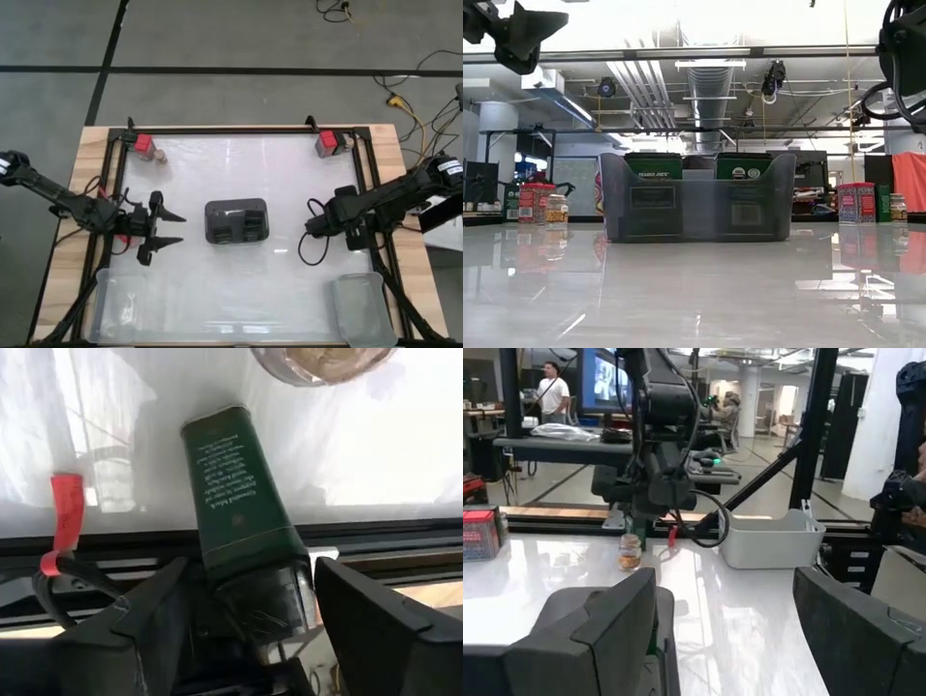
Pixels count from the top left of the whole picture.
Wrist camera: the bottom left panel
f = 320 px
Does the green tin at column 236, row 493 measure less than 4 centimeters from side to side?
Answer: yes
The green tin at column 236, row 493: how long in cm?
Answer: 9.2 centimeters
